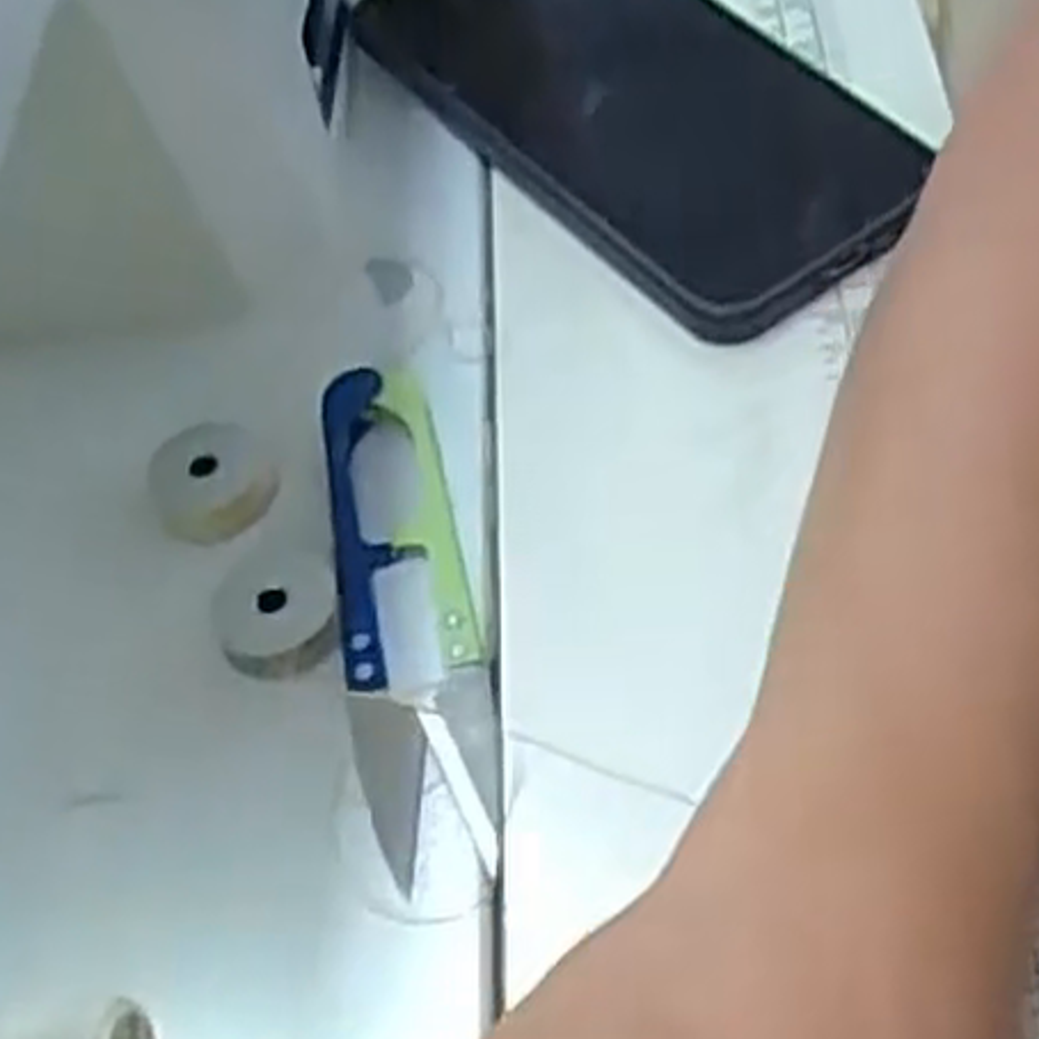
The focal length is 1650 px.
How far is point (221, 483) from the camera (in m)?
0.348
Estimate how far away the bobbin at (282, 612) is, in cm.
33.0
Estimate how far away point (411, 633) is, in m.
0.330
